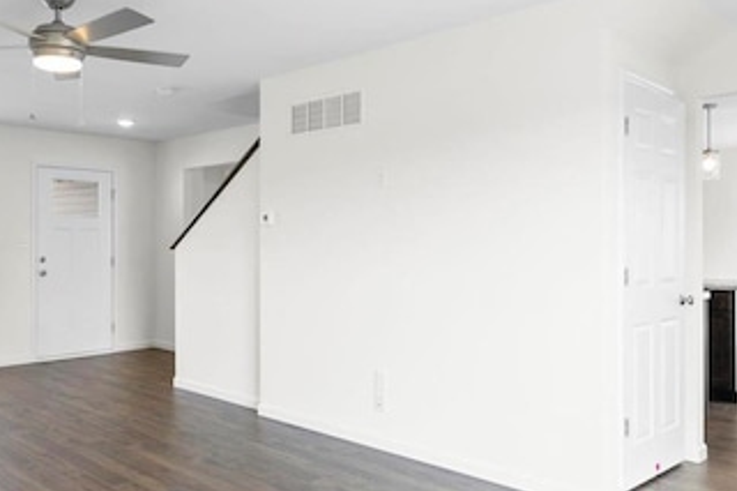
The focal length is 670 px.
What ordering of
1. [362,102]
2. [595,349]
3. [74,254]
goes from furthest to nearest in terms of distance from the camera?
[74,254] → [362,102] → [595,349]

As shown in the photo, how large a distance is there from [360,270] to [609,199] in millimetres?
1519

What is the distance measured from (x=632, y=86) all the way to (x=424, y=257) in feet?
4.53

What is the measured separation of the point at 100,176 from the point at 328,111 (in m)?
3.85

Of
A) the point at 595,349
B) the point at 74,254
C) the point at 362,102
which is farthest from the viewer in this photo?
the point at 74,254

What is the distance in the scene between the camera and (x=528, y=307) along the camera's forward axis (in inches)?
149

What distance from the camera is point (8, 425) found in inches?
170

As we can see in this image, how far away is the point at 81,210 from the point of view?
711 centimetres

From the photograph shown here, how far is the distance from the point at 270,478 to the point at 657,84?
3.04 meters

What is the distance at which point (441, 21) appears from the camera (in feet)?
12.7

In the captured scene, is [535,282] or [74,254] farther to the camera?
[74,254]

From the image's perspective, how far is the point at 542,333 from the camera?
373 cm

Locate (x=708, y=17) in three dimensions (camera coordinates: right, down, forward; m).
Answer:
(1.72, -1.19, 3.95)

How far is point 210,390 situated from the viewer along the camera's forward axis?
5552 millimetres

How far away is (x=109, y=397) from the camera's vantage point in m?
5.30

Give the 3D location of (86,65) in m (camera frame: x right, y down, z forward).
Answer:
(-1.94, -1.24, 4.33)

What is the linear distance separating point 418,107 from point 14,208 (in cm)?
454

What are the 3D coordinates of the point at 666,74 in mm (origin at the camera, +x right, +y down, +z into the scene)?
(1636, -968, 4253)

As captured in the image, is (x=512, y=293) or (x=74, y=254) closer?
(x=512, y=293)

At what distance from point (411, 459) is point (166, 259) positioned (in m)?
4.76

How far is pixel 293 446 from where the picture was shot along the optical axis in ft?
14.0

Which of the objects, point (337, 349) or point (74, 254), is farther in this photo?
point (74, 254)

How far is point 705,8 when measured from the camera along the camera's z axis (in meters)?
3.83
